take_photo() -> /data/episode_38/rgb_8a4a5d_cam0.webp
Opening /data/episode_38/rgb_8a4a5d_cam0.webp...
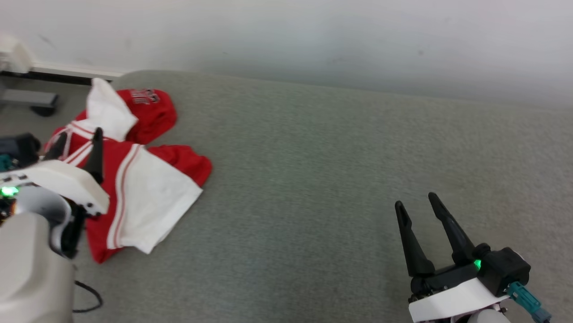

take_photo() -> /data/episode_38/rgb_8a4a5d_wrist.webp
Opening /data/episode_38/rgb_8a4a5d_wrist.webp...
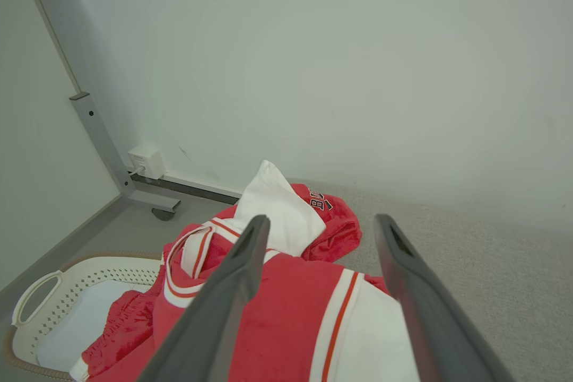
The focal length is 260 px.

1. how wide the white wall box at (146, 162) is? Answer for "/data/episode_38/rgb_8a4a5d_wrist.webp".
Approx. 3.8 in
